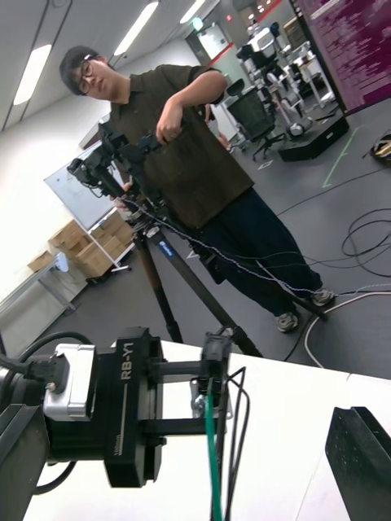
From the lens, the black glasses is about 123.3 centimeters away.
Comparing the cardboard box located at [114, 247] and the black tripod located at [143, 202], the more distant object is the cardboard box.
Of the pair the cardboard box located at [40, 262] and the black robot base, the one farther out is the cardboard box.
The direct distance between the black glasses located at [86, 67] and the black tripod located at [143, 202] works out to 68.2 centimeters.
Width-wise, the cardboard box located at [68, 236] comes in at 28.1 centimeters.
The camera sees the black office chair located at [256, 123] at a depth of 454.8 centimeters.
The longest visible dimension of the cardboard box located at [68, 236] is 44.2 centimeters.
